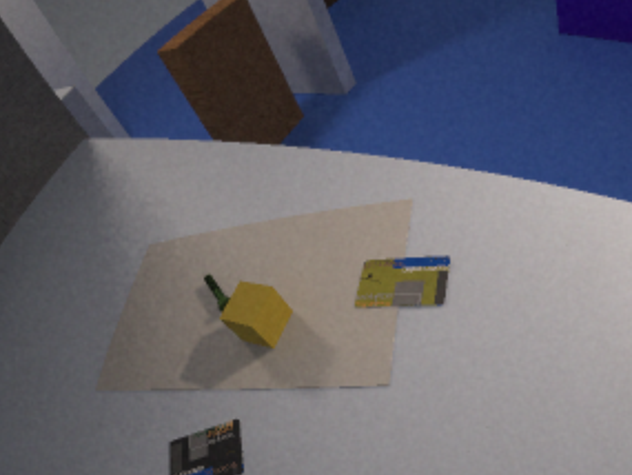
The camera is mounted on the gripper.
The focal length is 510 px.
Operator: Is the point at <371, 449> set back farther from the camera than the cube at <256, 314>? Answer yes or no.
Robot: no
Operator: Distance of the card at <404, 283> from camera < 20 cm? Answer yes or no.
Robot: no
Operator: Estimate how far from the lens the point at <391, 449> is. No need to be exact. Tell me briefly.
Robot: Around 37 cm.
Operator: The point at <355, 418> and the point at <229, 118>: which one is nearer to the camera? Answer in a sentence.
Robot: The point at <355, 418> is nearer the lens.
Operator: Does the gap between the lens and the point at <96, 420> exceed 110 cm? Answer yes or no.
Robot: no
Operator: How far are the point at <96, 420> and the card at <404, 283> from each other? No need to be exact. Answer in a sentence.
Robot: I'd say 38 cm.
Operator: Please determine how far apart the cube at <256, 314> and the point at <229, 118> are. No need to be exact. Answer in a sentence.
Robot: It's about 177 cm.
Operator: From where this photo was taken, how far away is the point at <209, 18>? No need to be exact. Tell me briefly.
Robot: Roughly 191 cm.
